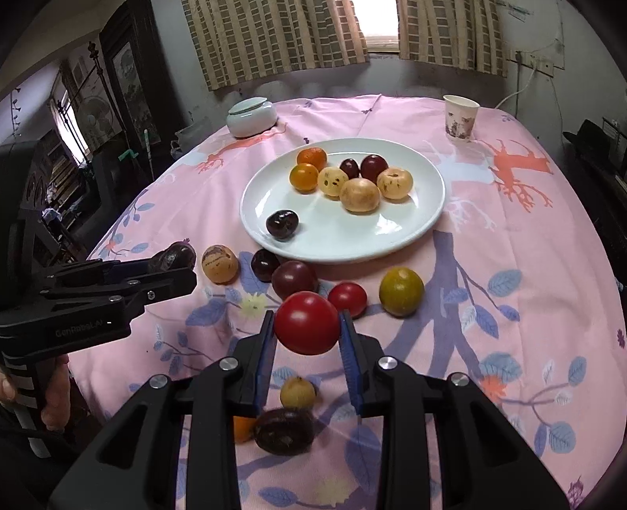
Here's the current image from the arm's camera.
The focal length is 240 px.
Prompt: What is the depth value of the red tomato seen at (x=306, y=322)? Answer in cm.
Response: 10.3 cm

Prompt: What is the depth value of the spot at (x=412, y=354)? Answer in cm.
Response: 17.0 cm

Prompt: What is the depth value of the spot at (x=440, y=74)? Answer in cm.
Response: 75.4 cm

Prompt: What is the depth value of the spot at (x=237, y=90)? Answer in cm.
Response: 115.5 cm

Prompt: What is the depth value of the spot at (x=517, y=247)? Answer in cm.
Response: 20.2 cm

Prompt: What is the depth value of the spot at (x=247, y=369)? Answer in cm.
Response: 7.4 cm

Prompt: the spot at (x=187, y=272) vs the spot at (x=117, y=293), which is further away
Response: the spot at (x=187, y=272)

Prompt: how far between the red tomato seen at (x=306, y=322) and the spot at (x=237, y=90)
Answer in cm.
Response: 152.2 cm

